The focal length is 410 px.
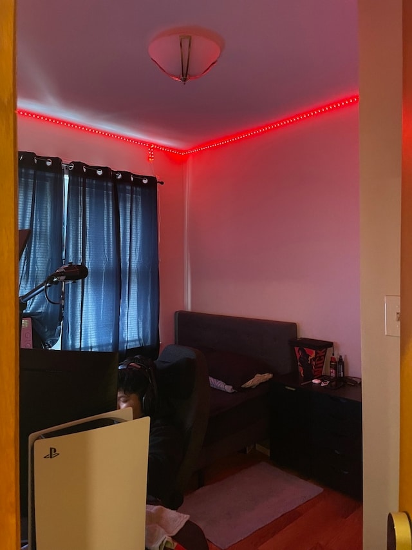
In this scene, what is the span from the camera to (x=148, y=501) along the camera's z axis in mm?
1360

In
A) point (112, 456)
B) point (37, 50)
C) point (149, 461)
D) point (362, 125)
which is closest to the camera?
point (112, 456)

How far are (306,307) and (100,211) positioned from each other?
6.18ft

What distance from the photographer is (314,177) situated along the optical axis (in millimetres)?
3209

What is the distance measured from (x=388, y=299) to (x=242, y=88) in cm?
203

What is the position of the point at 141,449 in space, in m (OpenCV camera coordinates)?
(-0.12, 0.31, 0.74)

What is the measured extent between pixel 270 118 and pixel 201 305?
73.8 inches

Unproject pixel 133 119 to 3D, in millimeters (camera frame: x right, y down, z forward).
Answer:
(-586, -1256, 3334)

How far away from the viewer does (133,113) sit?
3207mm

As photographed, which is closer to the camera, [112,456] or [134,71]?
[112,456]

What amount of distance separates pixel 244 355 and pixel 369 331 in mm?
2175

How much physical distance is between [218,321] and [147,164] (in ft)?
5.42

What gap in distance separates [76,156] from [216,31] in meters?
1.80

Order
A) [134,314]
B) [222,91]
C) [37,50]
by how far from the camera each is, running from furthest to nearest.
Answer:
[134,314] → [222,91] → [37,50]

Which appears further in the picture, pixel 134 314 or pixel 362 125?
pixel 134 314

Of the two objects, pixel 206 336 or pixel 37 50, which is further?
pixel 206 336

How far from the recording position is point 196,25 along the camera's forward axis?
6.73 feet

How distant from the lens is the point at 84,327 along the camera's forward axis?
3.39 metres

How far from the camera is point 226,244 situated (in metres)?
3.92

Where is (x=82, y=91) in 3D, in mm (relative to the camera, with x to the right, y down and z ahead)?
(-839, -1242, 2789)

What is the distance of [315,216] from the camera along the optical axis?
321cm

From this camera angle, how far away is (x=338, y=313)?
308cm

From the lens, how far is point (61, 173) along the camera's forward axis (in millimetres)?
3256
